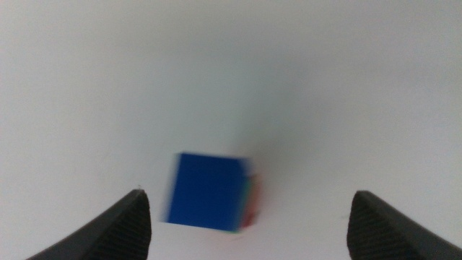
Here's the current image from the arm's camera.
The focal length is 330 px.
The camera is 37.0 cm above the table.
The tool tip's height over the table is 24.7 cm.
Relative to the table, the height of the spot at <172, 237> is 0.0 cm.
